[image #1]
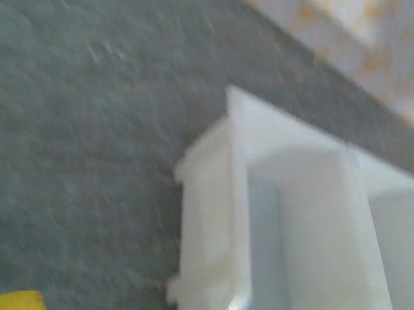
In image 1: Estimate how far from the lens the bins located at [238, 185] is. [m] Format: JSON {"value_m": 0.224}
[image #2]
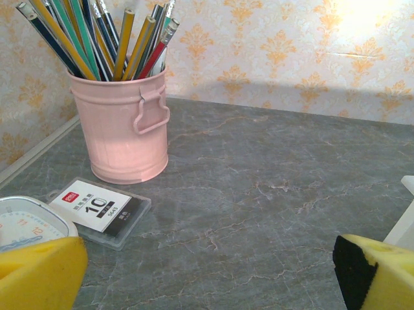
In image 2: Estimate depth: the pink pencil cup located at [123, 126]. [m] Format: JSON {"value_m": 0.237}
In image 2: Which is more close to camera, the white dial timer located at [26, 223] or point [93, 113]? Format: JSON {"value": "white dial timer located at [26, 223]"}
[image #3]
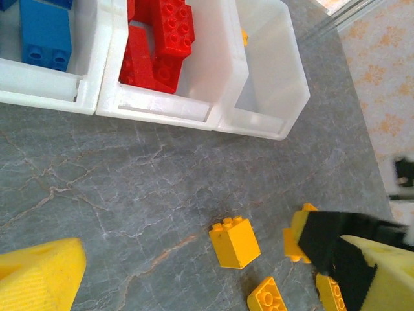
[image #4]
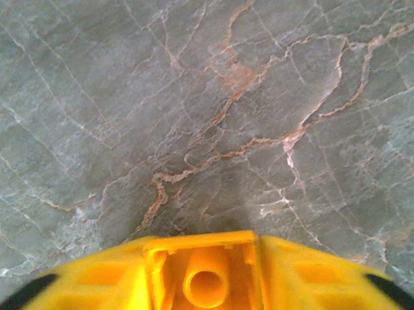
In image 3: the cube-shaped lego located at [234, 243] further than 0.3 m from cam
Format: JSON {"value": false}
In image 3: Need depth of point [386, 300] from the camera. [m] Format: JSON {"value_m": 0.066}
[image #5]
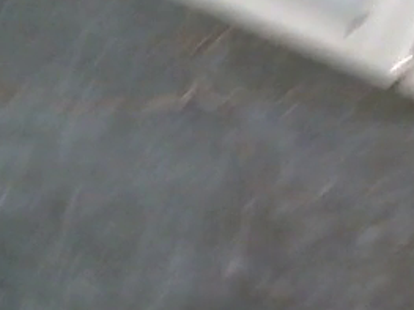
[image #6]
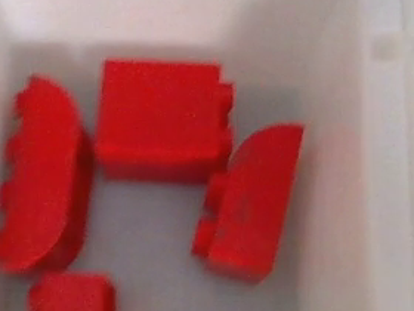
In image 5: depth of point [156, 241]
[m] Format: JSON {"value_m": 0.178}
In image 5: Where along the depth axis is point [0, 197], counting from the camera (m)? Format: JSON {"value_m": 0.185}
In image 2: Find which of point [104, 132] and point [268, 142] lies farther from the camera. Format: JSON {"value": "point [268, 142]"}
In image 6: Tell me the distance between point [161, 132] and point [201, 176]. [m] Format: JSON {"value_m": 0.025}
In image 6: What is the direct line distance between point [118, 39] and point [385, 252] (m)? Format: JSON {"value_m": 0.103}
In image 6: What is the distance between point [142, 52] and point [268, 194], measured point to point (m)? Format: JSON {"value_m": 0.061}
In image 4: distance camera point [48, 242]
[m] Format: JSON {"value_m": 0.098}
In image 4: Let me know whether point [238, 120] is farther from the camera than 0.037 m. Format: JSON {"value": true}
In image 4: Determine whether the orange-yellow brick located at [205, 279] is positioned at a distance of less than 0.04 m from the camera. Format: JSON {"value": false}
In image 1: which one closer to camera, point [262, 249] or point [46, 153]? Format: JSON {"value": "point [46, 153]"}
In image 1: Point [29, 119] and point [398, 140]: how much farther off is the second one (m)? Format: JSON {"value_m": 0.330}
